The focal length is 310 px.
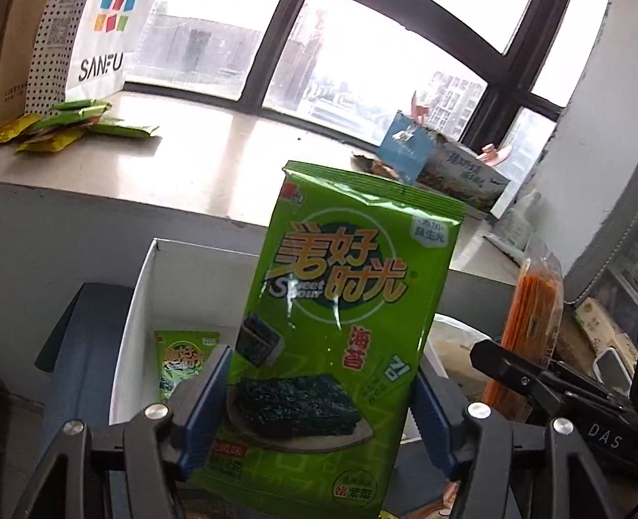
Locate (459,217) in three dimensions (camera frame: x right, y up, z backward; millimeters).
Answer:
(57, 17, -116)

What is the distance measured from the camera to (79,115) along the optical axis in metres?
0.295

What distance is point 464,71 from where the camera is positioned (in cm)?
79.1

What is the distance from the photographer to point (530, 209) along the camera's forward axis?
2.239ft

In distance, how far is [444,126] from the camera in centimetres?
91.2

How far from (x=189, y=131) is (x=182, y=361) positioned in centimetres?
41.2

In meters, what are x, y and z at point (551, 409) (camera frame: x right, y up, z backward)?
(0.109, -0.069, -0.102)

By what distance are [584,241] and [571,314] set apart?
20.4 centimetres

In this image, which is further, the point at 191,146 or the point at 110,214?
the point at 191,146

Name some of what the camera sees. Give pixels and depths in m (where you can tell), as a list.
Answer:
- window ledge (203,157)
- green seaweed packet (344,323): 0.107 m
- white box (143,283): 0.238 m

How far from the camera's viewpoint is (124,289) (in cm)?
35.0

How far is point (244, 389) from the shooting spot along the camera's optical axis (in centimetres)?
10.4

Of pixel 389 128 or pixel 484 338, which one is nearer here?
pixel 484 338

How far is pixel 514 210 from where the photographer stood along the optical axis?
0.720 m

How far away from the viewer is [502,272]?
0.573 m

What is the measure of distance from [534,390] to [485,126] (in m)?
1.030

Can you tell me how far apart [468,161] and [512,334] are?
0.654 meters

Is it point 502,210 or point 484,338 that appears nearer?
point 484,338
